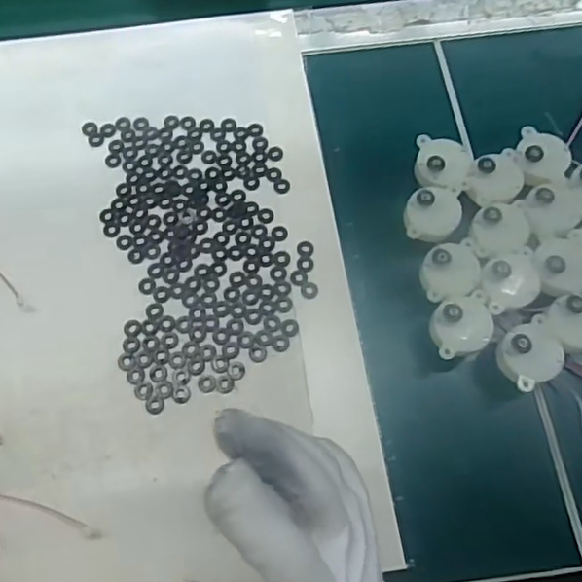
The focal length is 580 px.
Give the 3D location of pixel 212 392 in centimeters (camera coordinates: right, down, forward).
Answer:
(-4.7, 5.8, 33.7)

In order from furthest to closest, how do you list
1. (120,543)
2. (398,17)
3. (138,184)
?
(398,17)
(138,184)
(120,543)

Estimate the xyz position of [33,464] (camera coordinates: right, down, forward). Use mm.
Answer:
(-144, 96, 317)

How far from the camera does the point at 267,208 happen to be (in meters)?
0.378

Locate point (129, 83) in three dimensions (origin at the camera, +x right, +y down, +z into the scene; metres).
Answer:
(-0.115, -0.148, 0.403)

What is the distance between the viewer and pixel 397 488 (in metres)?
0.327

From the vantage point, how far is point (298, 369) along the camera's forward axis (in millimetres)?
345

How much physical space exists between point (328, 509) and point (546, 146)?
10.42 inches

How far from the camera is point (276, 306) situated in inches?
14.05

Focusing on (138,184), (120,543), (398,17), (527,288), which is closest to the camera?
(120,543)

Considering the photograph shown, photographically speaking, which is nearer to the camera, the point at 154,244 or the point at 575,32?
the point at 154,244

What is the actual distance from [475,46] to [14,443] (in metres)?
0.403

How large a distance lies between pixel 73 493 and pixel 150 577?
0.060m

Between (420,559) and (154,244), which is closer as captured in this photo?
(420,559)

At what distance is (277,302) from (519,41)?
0.865ft

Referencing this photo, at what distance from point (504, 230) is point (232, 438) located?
0.218 m

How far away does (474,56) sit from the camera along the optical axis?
42.5cm

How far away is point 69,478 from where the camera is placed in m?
0.315

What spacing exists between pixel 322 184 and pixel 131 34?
18.3 cm

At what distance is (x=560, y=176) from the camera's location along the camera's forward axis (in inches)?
14.44

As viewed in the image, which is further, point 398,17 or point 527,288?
point 398,17

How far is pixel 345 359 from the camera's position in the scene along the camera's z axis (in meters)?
0.347

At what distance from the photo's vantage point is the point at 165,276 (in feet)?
1.177
